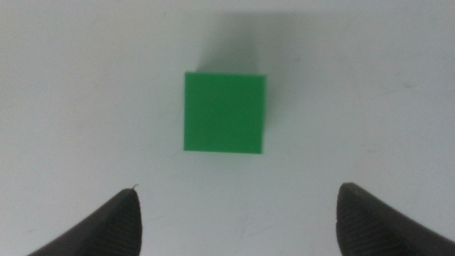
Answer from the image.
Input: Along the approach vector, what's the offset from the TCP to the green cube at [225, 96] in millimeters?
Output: 90 mm
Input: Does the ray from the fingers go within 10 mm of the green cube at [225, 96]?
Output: No
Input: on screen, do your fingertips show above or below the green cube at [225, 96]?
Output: Below
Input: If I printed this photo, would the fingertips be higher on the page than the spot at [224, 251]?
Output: Yes
